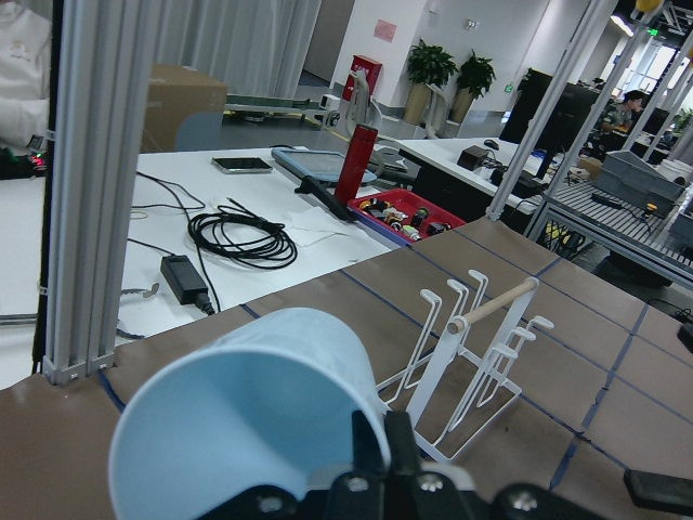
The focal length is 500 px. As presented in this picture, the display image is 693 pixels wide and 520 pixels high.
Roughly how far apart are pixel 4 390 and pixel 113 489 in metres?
0.462

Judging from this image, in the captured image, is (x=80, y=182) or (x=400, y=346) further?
(x=400, y=346)

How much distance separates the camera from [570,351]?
922 millimetres

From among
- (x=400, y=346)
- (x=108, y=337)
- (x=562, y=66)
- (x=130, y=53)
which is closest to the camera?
(x=130, y=53)

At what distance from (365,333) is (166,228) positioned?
0.514 metres

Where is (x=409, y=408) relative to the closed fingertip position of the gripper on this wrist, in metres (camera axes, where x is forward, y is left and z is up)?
(0.445, -0.059, -0.122)

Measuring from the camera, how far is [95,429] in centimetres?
50.2

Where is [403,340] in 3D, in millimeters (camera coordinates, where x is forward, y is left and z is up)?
(799, -83, -130)

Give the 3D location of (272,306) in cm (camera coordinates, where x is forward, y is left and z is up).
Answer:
(77.6, 12.2, -7.2)

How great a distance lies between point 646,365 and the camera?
3.151 feet

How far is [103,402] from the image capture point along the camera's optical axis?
1.745 feet

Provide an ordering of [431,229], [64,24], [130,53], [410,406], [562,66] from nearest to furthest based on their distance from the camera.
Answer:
[64,24], [130,53], [410,406], [562,66], [431,229]

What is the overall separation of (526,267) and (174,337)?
2.881 ft

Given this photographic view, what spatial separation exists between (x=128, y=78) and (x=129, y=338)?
0.433m

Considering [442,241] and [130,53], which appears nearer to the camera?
[130,53]

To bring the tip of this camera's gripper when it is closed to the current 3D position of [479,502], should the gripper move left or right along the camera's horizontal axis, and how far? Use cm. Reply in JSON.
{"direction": "right", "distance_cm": 1.8}

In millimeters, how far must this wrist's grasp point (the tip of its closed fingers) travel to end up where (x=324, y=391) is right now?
55

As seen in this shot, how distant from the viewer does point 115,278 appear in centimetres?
51.1

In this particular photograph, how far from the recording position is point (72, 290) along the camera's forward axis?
47.0cm

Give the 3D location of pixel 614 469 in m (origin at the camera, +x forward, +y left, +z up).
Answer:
(0.677, -0.357, -0.285)

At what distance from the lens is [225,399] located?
196 mm

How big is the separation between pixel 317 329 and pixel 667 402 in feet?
3.000

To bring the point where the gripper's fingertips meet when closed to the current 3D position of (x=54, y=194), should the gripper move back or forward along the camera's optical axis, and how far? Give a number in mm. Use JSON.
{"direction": "forward", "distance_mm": 264}

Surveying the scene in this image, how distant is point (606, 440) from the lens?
726 millimetres

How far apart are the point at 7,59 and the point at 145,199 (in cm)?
54.8

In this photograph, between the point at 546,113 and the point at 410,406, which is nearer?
the point at 410,406

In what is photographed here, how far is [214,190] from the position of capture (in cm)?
128.4
